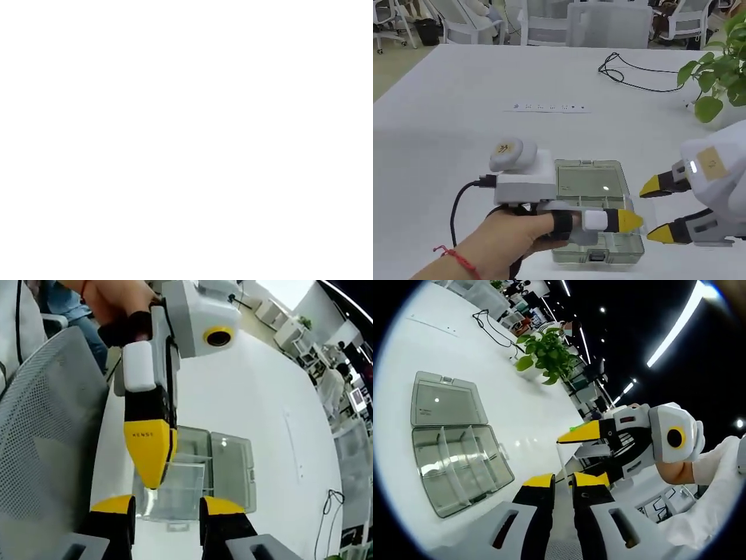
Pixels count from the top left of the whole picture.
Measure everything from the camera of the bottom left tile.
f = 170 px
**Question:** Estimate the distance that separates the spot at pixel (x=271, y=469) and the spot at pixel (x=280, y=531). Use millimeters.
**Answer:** around 176 mm

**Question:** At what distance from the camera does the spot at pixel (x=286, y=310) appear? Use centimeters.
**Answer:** around 359.3 cm

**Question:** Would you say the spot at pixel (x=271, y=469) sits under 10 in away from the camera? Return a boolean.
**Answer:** false

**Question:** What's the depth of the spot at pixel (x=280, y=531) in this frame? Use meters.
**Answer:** around 0.324 m

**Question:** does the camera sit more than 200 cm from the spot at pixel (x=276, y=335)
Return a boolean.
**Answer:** true

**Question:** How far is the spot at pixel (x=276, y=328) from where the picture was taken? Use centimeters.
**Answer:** around 364.6 cm

